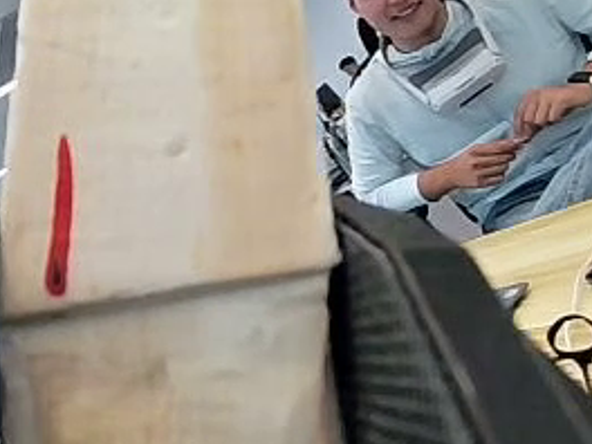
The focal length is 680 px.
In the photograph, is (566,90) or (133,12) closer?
(133,12)

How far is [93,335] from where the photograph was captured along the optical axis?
0.076 metres

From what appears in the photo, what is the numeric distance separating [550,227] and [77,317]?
3.696ft

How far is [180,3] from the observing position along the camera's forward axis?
0.092 metres

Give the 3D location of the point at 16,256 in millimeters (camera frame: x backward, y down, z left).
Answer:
(-76, 4, 33)

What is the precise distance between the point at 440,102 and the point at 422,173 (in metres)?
0.147

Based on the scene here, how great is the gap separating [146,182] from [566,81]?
1.375 metres

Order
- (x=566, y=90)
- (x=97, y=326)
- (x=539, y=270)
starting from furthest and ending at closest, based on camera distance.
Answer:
1. (x=566, y=90)
2. (x=539, y=270)
3. (x=97, y=326)

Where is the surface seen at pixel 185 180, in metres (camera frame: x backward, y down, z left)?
(-0.082, -0.005, 0.014)

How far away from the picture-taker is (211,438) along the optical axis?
78 millimetres

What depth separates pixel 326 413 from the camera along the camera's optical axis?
82 millimetres

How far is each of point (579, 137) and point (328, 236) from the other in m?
1.338

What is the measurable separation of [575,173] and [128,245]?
1.316 metres

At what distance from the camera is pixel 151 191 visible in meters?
0.081

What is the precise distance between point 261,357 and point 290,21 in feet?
0.149

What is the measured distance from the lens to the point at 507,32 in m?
1.356

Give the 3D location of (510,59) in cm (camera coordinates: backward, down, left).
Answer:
(-135.8, -30.7, -39.2)

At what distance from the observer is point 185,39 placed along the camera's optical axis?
0.090 meters

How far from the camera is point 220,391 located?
0.079m

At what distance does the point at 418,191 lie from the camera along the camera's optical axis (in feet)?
4.709

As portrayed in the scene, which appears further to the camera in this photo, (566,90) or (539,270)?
(566,90)

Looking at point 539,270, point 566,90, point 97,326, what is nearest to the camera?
point 97,326
